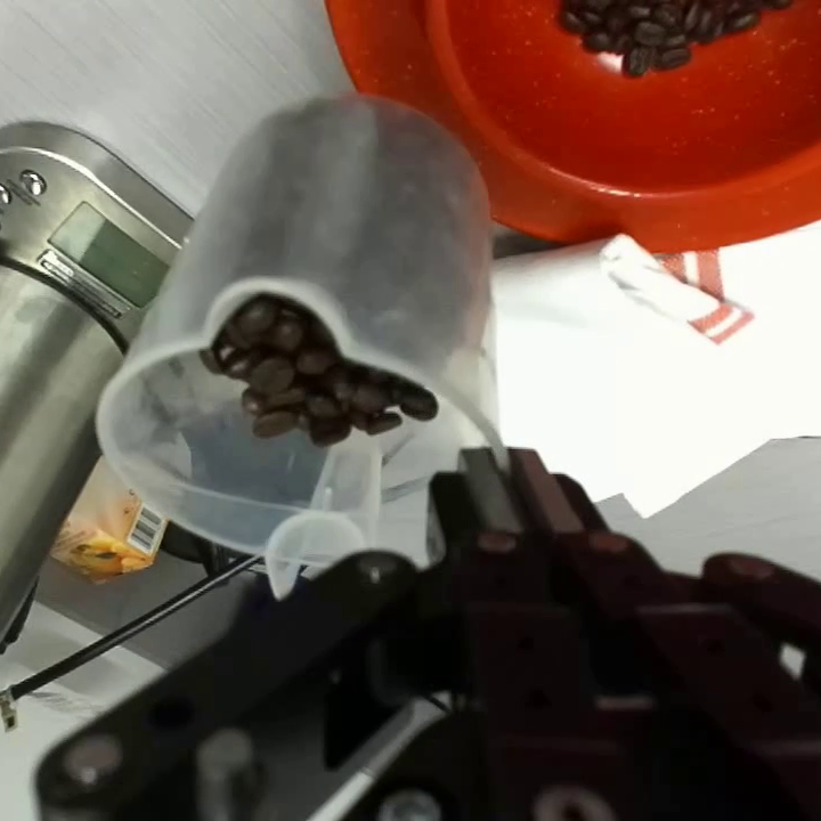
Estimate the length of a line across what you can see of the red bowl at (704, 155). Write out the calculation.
True span ≈ 8.7 cm
Opposite edges: (700, 48), (700, 248)
Apparent span = 248 − 48 = 200 px
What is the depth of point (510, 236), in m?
0.417
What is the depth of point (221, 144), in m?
0.405
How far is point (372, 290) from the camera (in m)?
0.160
